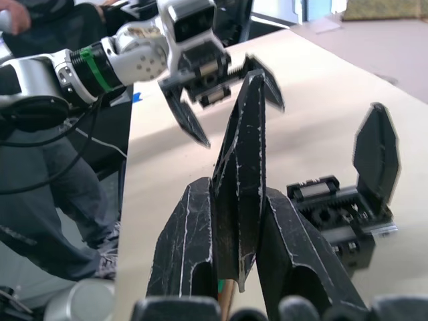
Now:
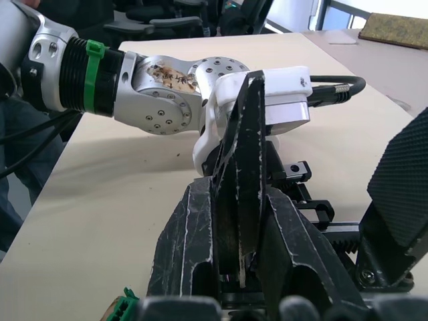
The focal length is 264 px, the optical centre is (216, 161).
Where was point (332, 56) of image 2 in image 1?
[321, 46]
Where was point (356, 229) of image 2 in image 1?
[351, 193]
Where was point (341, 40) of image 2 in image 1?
[326, 27]
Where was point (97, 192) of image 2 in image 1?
[158, 208]
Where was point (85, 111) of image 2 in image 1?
moved
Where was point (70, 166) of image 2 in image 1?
[130, 192]
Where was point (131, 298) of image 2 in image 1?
hidden
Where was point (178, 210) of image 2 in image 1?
on the gripper
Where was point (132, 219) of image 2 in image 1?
hidden
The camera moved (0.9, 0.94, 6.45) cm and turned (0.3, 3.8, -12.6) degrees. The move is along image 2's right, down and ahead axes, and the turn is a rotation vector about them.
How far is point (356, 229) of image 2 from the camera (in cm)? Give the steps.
In image 1: (351, 193)
Lens distortion: small
Corrected for the turn = (351, 193) rotated by (-0.3, -3.8, 12.6) degrees = (320, 219)
Shift in x = 320 − 356 = -36 px
Pixels from centre = 320 − 216 = 104 px
Depth = (focal length × move right − pixels from centre × move ahead) / shift = (264 × 0.9 − 104 × 6.45) / (-36) = (237.6 − 670.8) / (-36) = -433.2 / (-36) = 12.0 cm
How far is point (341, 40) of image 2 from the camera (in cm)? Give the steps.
In image 1: (326, 27)
Lens distortion: small
Corrected for the turn = (326, 27) rotated by (-0.3, -3.8, 12.6) degrees = (331, 57)
Shift in y = 57 − 40 = 17 px
Pixels from centre = 57 − 161 = -104 px
Depth = (focal length × move down − pixels from centre × move ahead) / shift = (264 × 0.94 − (-104) × 6.45) / 17 = (248.16 − (-670.8)) / 17 = 918.96 / 17 = 54.1 cm
